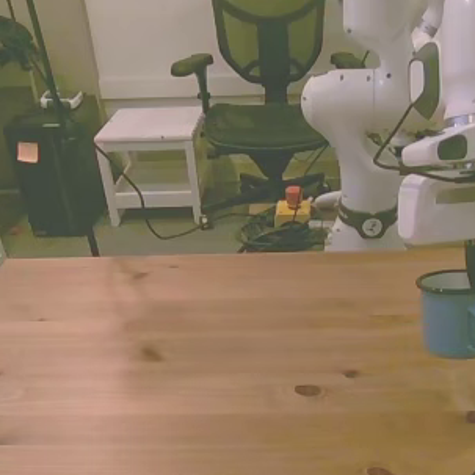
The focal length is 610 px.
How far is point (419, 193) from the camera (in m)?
0.614
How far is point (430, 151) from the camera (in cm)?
60.2
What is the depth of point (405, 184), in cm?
63.7
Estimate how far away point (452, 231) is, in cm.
63.4
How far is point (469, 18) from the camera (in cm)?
59.8
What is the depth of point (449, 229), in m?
0.633
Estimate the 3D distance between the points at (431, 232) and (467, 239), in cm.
5.3
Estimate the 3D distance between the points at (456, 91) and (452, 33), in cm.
5.6
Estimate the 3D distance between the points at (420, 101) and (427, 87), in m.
0.021
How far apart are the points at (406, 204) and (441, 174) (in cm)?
4.4
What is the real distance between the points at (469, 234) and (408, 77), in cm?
21.3
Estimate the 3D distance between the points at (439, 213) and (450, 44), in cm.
17.0
